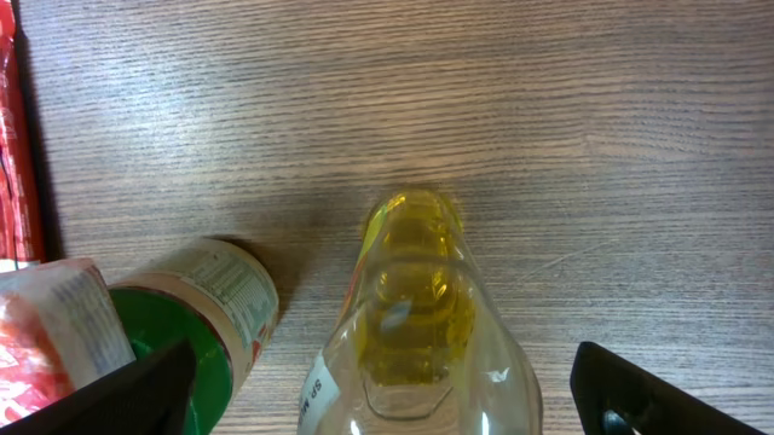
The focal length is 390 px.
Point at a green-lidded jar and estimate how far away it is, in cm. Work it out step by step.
Position in the image: (200, 296)
Opposite edges: (165, 256), (244, 381)
Size in the image = √((244 - 165)² + (381 - 256)²) = 148 px
Actual size ≈ 6.0 cm
Distance from the camera = focal length × actual size / size in the image = 390 × 6.0 / 148 = 15.8 cm
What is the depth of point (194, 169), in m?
0.19
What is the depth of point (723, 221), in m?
0.18
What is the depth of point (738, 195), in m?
0.17
